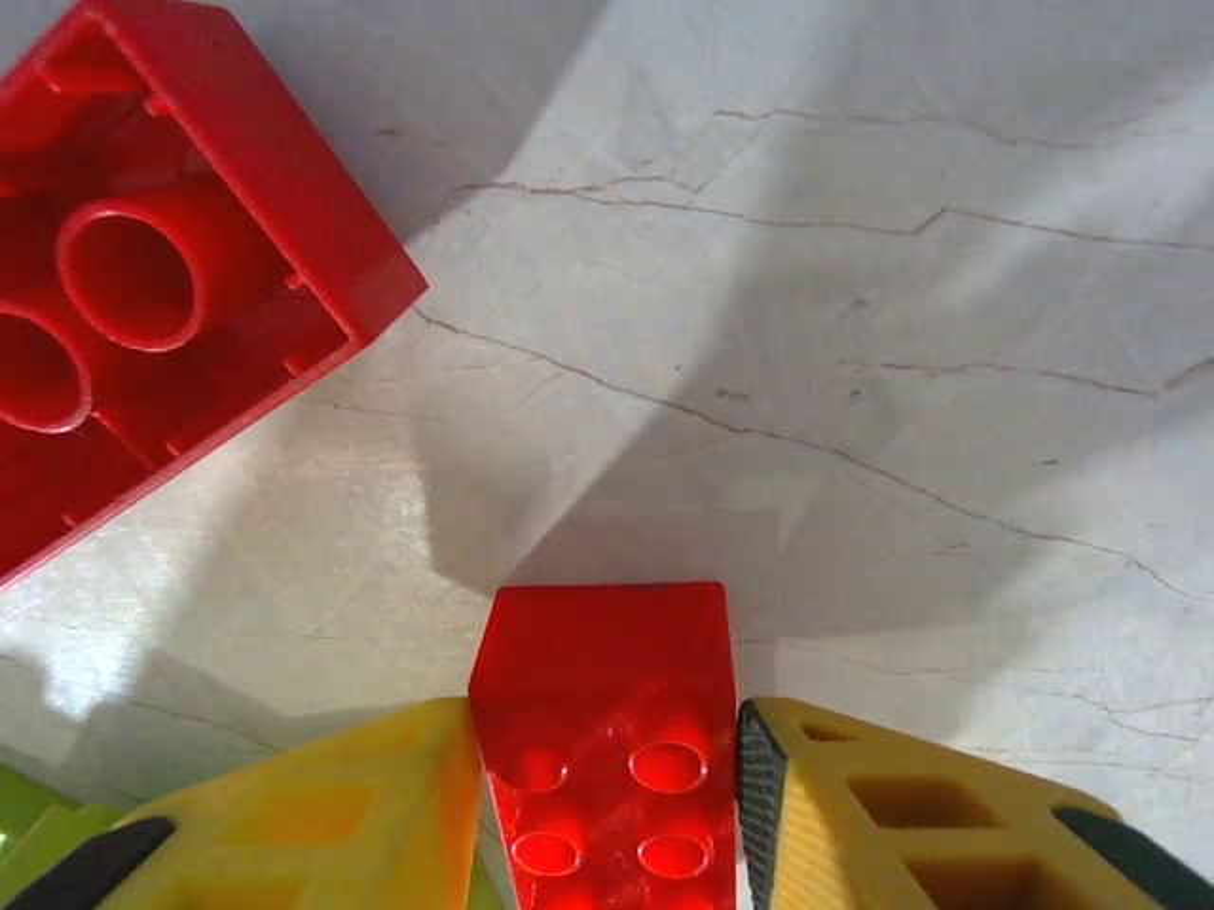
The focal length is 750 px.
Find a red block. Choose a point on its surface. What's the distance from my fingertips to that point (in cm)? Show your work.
Where the fingertips would meet: pixel (610, 738), depth ≈ 9.3 cm
Red block: pixel (604, 706), depth ≈ 8.4 cm
Ahead = object depth - fingertip depth = 8.4 - 9.3 = -0.9 cm
Right of the fingertips ≈ -0.1 cm
Down from the fingertips ≈ -0.7 cm
Straight-line distance = sqrt(ahead^2 + right^2 + down^2) = sqrt((-0.9)^2 + (-0.1)^2 + (-0.7)^2) = 1.1 cm
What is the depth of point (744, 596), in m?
0.10
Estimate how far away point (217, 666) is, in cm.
11.6
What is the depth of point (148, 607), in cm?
11.2
